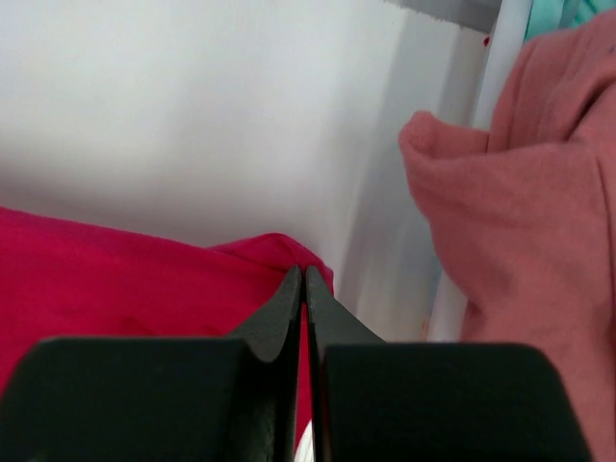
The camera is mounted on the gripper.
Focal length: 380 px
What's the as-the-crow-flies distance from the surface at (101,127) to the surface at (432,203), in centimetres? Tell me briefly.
About 22.3 cm.
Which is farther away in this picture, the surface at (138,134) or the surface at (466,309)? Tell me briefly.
The surface at (138,134) lies farther out.
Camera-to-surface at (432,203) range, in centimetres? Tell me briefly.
The camera is 13.9 cm from the surface at (432,203).
